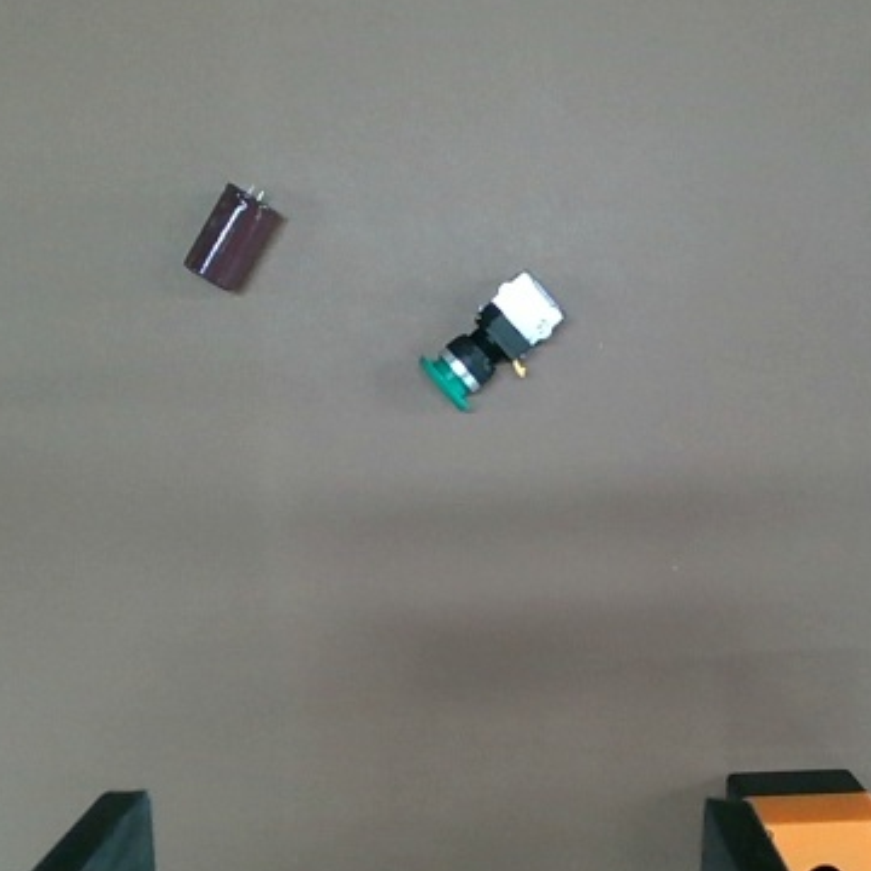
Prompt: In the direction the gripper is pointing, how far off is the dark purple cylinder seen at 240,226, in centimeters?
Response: 35.4 centimeters

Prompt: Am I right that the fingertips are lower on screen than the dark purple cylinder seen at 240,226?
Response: yes

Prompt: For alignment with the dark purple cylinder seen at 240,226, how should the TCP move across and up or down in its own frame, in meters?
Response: 0.122 meters to the left, 0.154 meters up

